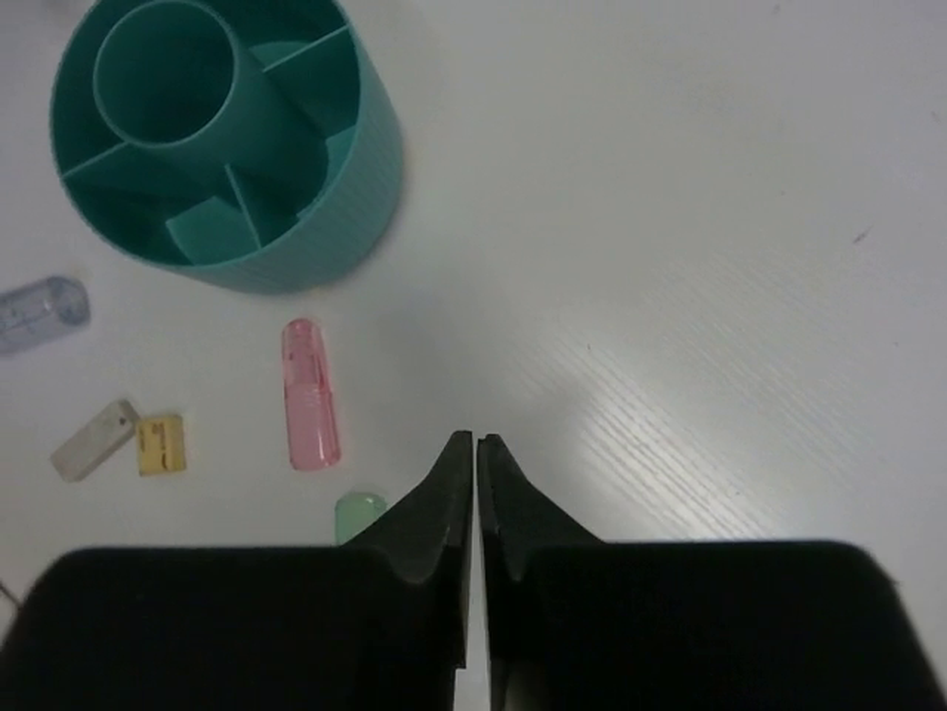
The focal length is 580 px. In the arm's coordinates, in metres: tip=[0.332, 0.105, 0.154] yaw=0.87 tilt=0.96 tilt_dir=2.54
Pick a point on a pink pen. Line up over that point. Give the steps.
Pink pen: at (311, 414)
Going straight down, the gripper lands at: (521, 432)
Offset right in the picture ≈ -0.115 m
Offset up in the picture ≈ 0.010 m
Picture right, in the arm's axes = (cos(yaw), sin(yaw)) = (cos(0.87), sin(0.87)) = (0.645, 0.764)
Picture up, in the arm's axes = (-sin(yaw), cos(yaw)) = (-0.764, 0.645)
Move = offset right · picture right + offset up · picture up = -0.115 · (0.645, 0.764) + 0.010 · (-0.764, 0.645) = (-0.082, -0.081) m
New position = tip + move = (0.332, 0.105) + (-0.082, -0.081) = (0.250, 0.024) m
Length of the move = √((-0.082)² + (-0.081)²) = 0.115 m
Lined up to begin with (within 0.02 m)? 0.115 ≥ 0.02, so no
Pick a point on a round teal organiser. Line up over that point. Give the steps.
Round teal organiser: at (228, 139)
Going straight down, the gripper lands at: (521, 432)
Offset right in the picture ≈ -0.112 m
Offset up in the picture ≈ 0.122 m
Picture right, in the arm's axes = (cos(yaw), sin(yaw)) = (cos(0.87), sin(0.87)) = (0.645, 0.764)
Picture up, in the arm's axes = (-sin(yaw), cos(yaw)) = (-0.764, 0.645)
Move = offset right · picture right + offset up · picture up = -0.112 · (0.645, 0.764) + 0.122 · (-0.764, 0.645) = (-0.165, -0.007) m
New position = tip + move = (0.332, 0.105) + (-0.165, -0.007) = (0.167, 0.098) m
Length of the move = √((-0.165)² + (-0.007)²) = 0.165 m
Lined up to begin with (within 0.02 m)? 0.165 ≥ 0.02, so no
